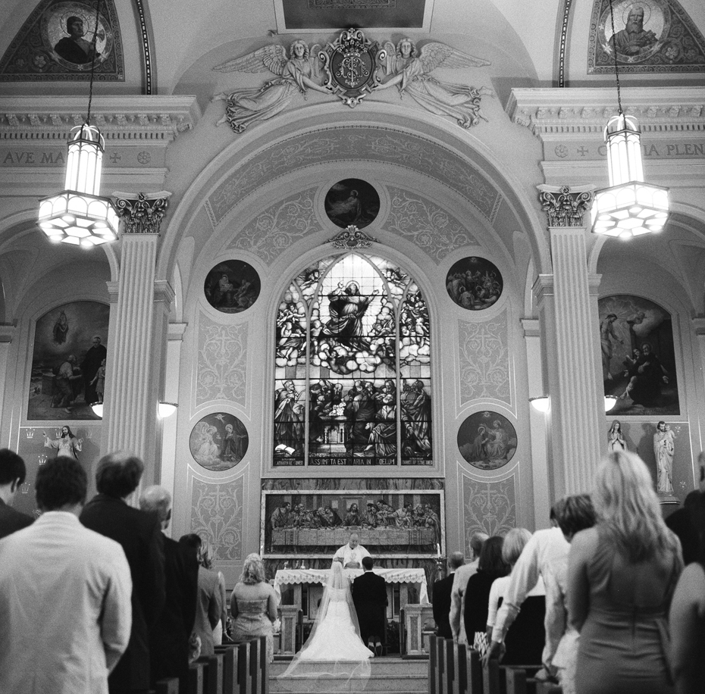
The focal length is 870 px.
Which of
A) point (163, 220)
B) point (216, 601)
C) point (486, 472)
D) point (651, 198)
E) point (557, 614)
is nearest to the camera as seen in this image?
point (557, 614)

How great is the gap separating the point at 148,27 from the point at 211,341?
5.52 meters

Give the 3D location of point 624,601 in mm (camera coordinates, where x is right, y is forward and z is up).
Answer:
(921, 2957, -864)

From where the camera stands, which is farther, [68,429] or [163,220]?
[68,429]

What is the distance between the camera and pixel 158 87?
13.0 metres

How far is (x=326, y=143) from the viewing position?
14.9 m

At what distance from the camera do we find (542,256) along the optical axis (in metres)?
12.4

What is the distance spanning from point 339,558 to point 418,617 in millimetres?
1800

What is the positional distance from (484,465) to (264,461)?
381cm

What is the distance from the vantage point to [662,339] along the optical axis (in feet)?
51.6

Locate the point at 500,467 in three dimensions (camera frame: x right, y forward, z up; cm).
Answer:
(256, 1510, -209)

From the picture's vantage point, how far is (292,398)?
1580cm

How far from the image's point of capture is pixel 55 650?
10.5 ft

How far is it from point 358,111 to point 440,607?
795cm

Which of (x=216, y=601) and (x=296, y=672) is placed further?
(x=296, y=672)

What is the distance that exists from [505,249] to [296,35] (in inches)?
210

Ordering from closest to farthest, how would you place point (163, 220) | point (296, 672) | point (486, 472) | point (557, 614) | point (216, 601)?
1. point (557, 614)
2. point (216, 601)
3. point (296, 672)
4. point (163, 220)
5. point (486, 472)

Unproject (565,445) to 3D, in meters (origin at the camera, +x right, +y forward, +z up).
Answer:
(2.81, 11.49, -1.29)

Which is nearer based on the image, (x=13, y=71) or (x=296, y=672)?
(x=296, y=672)

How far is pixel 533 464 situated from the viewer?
49.2ft

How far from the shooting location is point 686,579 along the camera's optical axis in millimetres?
2529

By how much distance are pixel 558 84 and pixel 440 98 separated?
1738mm

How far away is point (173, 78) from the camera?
513 inches
